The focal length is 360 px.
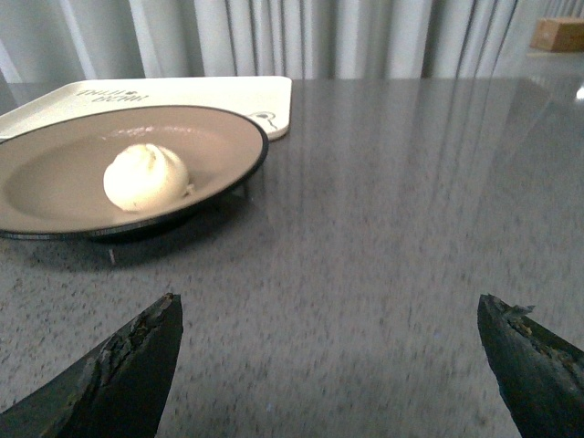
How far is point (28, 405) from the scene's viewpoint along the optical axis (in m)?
0.061

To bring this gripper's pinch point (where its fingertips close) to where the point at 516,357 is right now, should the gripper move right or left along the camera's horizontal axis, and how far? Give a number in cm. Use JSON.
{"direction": "right", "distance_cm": 4.4}

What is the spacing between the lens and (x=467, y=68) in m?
0.658

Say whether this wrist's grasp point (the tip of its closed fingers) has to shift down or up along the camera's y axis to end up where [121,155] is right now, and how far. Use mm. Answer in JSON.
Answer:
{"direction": "up", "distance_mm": 70}

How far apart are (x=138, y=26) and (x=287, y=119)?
0.375 meters

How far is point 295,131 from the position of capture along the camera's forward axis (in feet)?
1.518

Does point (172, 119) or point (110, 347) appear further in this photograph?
point (172, 119)

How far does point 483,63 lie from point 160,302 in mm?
743

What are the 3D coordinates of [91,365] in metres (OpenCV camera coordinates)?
(-0.039, 0.027, 0.069)

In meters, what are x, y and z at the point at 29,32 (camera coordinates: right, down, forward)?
(-0.493, -0.359, 0.676)

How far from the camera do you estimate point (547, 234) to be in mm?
266

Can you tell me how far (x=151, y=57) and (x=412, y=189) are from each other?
558 mm

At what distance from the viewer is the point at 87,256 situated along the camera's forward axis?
0.255 metres

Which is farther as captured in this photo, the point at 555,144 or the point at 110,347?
the point at 555,144

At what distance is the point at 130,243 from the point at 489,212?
28.1 centimetres

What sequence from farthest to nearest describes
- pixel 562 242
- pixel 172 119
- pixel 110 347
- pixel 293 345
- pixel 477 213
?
1. pixel 172 119
2. pixel 477 213
3. pixel 562 242
4. pixel 293 345
5. pixel 110 347

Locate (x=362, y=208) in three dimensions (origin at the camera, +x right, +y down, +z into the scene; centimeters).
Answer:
(5.9, -1.3, 30.3)

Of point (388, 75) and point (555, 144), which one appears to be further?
point (388, 75)

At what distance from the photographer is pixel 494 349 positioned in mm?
92

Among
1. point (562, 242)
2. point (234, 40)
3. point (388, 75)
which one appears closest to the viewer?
point (562, 242)

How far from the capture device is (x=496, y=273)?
23.2 centimetres

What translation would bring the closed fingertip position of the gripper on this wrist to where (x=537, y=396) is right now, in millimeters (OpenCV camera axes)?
(45, 15, -22)

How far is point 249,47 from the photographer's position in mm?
645

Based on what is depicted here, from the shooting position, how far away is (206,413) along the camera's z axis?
0.522 feet

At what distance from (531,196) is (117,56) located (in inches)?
28.05

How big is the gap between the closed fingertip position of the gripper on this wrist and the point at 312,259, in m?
0.147

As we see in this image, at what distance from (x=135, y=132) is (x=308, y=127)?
21.6 cm
